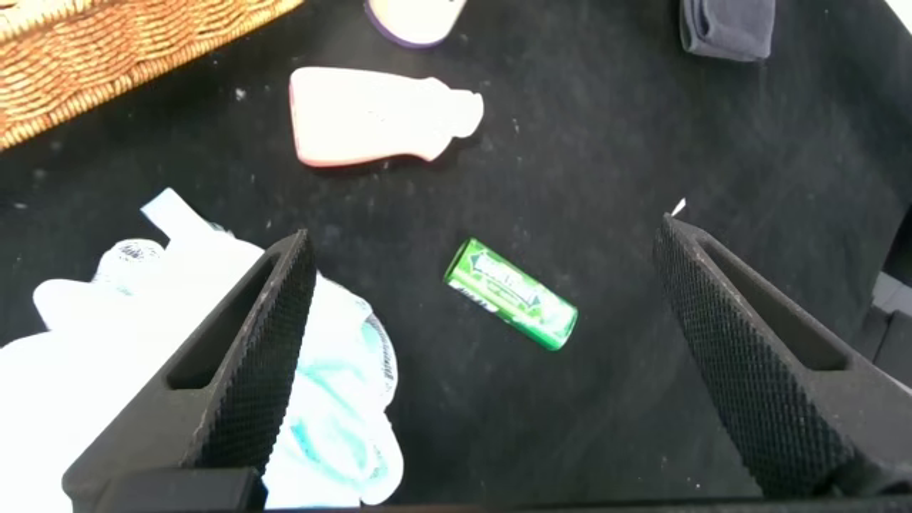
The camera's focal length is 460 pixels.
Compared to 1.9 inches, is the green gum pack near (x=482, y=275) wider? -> no
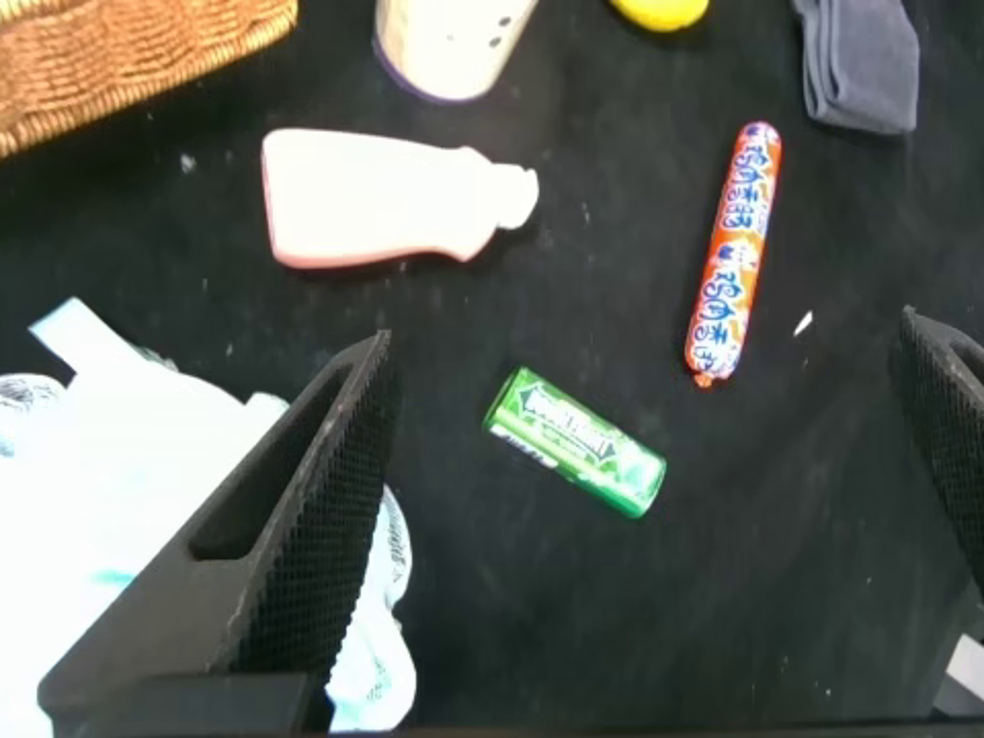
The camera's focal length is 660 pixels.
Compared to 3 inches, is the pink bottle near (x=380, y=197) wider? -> no
